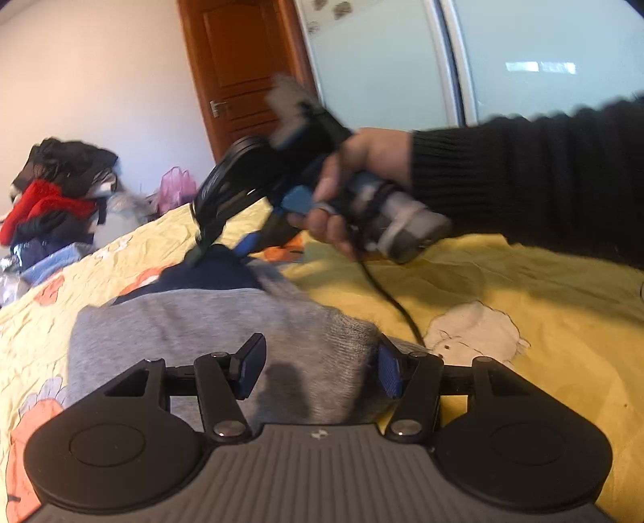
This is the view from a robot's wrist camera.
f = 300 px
<question>What's the depth to the black sleeve @ (523, 161) in millimetres? Answer in JSON.</question>
<answer>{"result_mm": 139}</answer>
<question>How far off is the spot at (128, 45) from whoever took this picture in millimetres? Answer in JSON.</question>
<answer>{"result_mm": 1488}</answer>
<question>Tell me the distance from the viewpoint to the brown door @ (241, 73). (in millimetres) Answer in JSON.</question>
<answer>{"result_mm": 2034}</answer>
<question>How far does the yellow bedspread @ (523, 290) sit from the brown door @ (241, 73) in millimetres? Answer in JSON.</question>
<answer>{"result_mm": 2571}</answer>
<question>is the spot at (535, 207) nearer to camera compared to the yellow bedspread @ (523, 290)
Answer in JSON.</question>
<answer>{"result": true}</answer>
